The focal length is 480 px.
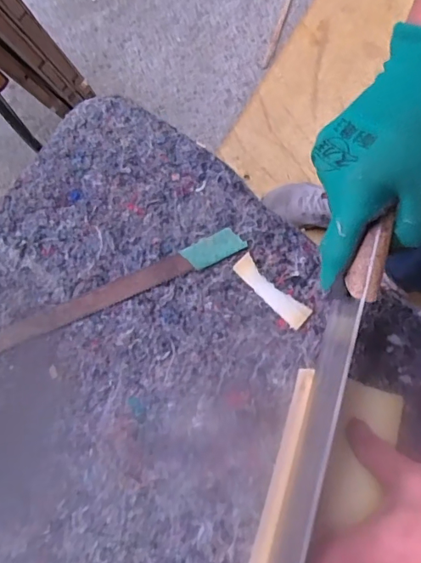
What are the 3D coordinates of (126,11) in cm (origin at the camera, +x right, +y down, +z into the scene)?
(-22.9, -74.7, 122.5)

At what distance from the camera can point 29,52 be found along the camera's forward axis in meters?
0.791

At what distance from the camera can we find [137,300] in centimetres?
45.1

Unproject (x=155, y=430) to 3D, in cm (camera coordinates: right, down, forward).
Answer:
(-4.9, 12.6, 43.8)

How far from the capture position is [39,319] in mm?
441

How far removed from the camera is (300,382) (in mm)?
434

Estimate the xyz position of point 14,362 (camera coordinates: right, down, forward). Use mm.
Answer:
(-176, 71, 432)

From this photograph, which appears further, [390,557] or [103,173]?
[103,173]

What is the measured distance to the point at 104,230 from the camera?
45.9 centimetres

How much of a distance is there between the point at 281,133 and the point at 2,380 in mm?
1027

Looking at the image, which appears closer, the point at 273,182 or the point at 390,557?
the point at 390,557

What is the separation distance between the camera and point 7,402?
0.427m

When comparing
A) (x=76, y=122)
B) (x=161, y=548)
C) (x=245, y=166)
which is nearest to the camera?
(x=161, y=548)

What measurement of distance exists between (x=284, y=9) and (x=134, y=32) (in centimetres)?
40.9

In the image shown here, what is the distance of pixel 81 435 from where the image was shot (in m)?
0.431

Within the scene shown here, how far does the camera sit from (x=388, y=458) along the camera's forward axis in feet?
1.300

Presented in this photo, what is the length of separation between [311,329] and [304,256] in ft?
0.222

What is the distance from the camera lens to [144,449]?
1.428 ft

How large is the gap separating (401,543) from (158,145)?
36.7 cm

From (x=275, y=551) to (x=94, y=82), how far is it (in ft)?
3.651

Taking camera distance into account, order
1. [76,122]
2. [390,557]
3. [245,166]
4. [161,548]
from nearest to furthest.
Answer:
1. [390,557]
2. [161,548]
3. [76,122]
4. [245,166]

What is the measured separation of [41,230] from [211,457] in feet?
0.840

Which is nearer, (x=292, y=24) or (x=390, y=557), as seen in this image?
(x=390, y=557)
